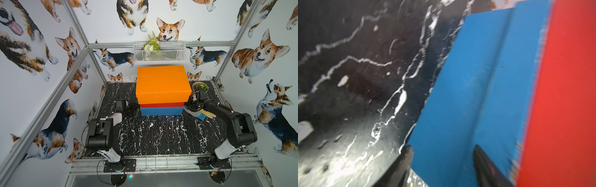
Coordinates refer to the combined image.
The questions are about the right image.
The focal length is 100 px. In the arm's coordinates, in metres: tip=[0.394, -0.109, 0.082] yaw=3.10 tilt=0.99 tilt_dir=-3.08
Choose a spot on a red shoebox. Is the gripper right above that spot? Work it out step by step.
Red shoebox: at (564, 97)
Going straight down, the gripper lands at: (401, 124)
Offset right in the image: about 0.062 m
Offset up in the image: about 0.046 m
Image right, in the arm's axes = (cos(yaw), sin(yaw)) = (cos(3.10), sin(3.10)) = (-0.999, 0.042)
Image up, in the arm's axes = (-sin(yaw), cos(yaw)) = (-0.042, -0.999)
Move = offset right * image right + offset up * image up = 0.062 * (-0.999, 0.042) + 0.046 * (-0.042, -0.999) = (-0.064, -0.043) m
Target = tip + move = (0.394, -0.109) + (-0.064, -0.043) = (0.330, -0.152) m
Distance to move = sqrt((-0.064)^2 + (-0.043)^2) = 0.077 m
Lined up (within 0.02 m)? 0.077 >= 0.02, so no
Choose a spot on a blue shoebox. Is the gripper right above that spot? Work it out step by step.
Blue shoebox: at (475, 80)
Going straight down, the gripper lands at: (401, 124)
Offset right in the image: about 0.066 m
Offset up in the image: about 0.046 m
Image right, in the arm's axes = (cos(yaw), sin(yaw)) = (cos(3.10), sin(3.10)) = (-0.999, 0.042)
Image up, in the arm's axes = (-sin(yaw), cos(yaw)) = (-0.042, -0.999)
Move = offset right * image right + offset up * image up = 0.066 * (-0.999, 0.042) + 0.046 * (-0.042, -0.999) = (-0.068, -0.043) m
Target = tip + move = (0.394, -0.109) + (-0.068, -0.043) = (0.326, -0.152) m
Distance to move = sqrt((-0.068)^2 + (-0.043)^2) = 0.080 m
Lined up (within 0.02 m)? 0.080 >= 0.02, so no
